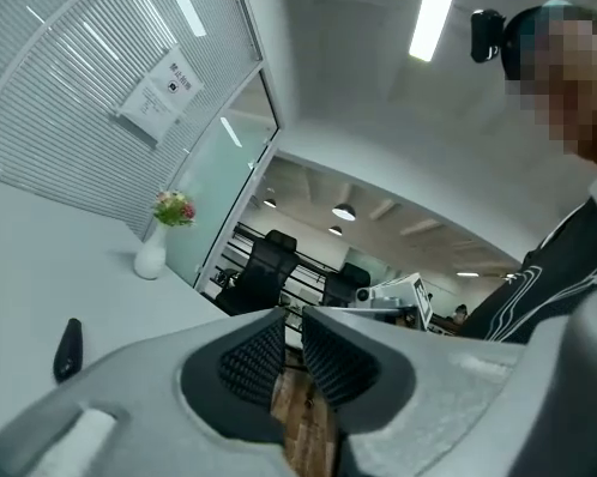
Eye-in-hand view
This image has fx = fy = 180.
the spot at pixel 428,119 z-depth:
202.4 cm
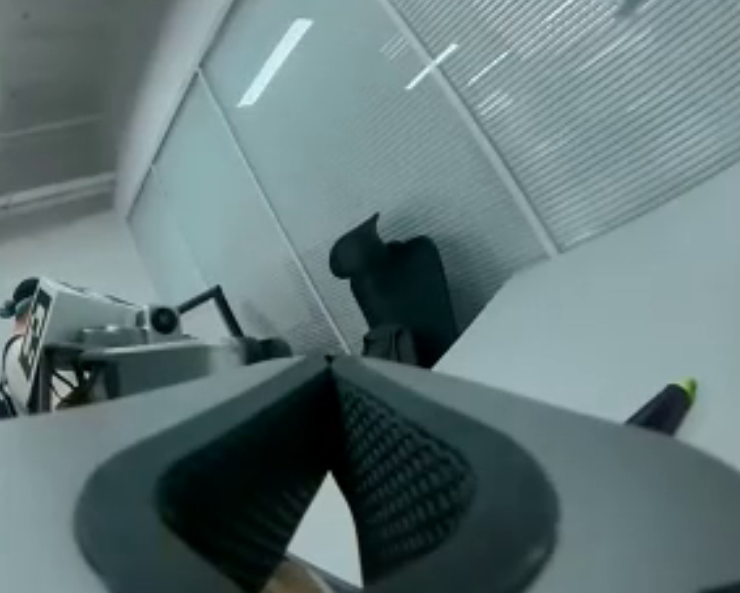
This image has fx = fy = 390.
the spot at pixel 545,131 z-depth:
102.0 cm
